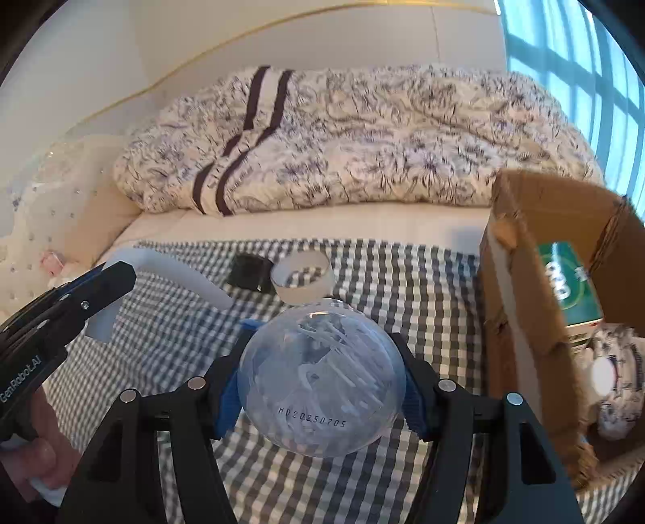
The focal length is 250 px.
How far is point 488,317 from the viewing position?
0.650 ft

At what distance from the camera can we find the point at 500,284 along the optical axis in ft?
0.558

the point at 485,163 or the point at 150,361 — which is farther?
the point at 485,163

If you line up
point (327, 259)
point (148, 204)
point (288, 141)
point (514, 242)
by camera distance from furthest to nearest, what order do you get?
point (148, 204)
point (288, 141)
point (327, 259)
point (514, 242)

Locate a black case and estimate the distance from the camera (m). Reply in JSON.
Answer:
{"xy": [248, 272], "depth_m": 0.345}

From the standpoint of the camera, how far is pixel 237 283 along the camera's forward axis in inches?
13.82

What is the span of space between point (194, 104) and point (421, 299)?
3.244ft

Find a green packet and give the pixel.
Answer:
[569,282]

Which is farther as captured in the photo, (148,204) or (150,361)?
(148,204)

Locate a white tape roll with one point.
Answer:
[302,278]

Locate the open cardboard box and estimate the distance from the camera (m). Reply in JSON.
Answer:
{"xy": [520, 306], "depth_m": 0.126}

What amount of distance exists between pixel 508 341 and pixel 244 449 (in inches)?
10.44

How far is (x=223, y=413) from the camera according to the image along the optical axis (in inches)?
2.70

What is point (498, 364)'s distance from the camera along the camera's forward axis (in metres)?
0.165

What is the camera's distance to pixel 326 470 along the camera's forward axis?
174 mm

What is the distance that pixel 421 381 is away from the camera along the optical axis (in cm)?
7.8

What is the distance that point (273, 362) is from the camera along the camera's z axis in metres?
0.090

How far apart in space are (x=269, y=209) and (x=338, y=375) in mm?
483

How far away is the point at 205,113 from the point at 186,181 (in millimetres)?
334

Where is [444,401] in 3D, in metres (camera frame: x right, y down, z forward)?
(0.040, 0.043, 0.066)

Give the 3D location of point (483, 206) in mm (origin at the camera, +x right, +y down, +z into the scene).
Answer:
(292, -116, 373)
